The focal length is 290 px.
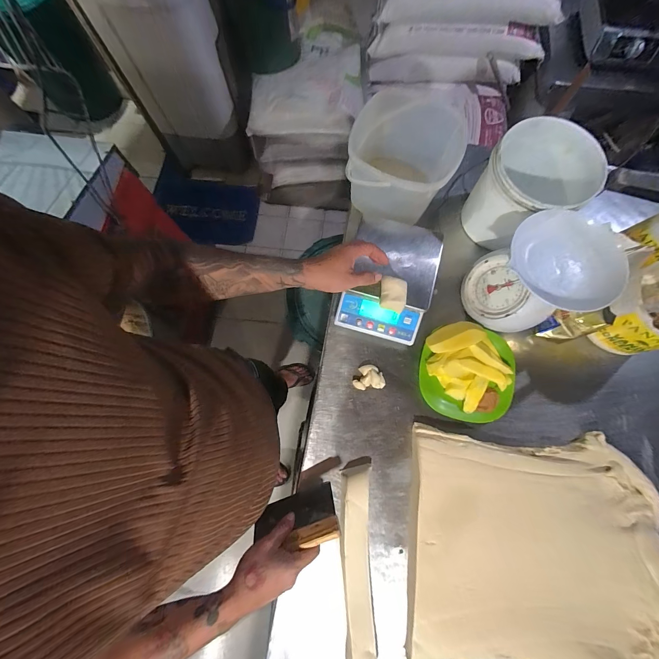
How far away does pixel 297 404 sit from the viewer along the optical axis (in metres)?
1.40

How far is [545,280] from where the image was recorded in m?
0.51

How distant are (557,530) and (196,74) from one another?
191.2 centimetres

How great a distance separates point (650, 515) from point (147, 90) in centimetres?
213.9

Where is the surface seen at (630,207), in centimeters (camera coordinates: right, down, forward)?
(76.3, -30.9, 73.5)

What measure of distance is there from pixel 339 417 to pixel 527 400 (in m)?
0.42

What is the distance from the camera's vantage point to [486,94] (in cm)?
139.2

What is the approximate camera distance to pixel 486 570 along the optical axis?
0.53 m

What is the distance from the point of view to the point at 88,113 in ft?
6.15

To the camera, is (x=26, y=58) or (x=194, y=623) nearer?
(x=194, y=623)

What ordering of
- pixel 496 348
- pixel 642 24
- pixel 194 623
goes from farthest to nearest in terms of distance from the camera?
pixel 642 24
pixel 496 348
pixel 194 623

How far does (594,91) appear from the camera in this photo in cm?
130.0

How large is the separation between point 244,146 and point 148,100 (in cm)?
44.4

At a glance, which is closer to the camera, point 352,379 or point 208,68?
point 352,379

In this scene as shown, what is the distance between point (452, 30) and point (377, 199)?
1201 millimetres

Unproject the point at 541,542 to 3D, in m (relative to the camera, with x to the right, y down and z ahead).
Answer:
(0.403, 0.404, 0.550)

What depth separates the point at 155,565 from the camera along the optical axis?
25.8cm

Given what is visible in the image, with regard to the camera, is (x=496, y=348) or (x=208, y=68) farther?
(x=208, y=68)

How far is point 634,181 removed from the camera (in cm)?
73.5

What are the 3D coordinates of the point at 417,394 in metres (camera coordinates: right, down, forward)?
(0.188, 0.139, 0.622)

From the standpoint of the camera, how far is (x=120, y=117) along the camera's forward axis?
187.7cm

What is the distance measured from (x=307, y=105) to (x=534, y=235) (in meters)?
1.14

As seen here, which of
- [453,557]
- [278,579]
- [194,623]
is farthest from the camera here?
[453,557]
